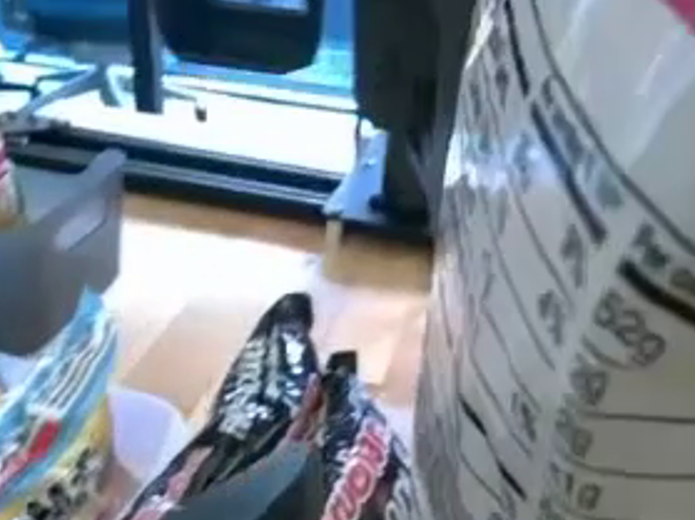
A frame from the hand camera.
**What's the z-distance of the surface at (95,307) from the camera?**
31.7cm.

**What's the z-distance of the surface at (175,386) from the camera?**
46.4cm.

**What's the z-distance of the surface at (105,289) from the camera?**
55.2cm.

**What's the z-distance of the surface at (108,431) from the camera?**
29.6cm.

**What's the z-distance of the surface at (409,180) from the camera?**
64.3cm.

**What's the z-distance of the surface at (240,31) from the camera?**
19.5cm.

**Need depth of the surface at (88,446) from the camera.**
27.7cm.

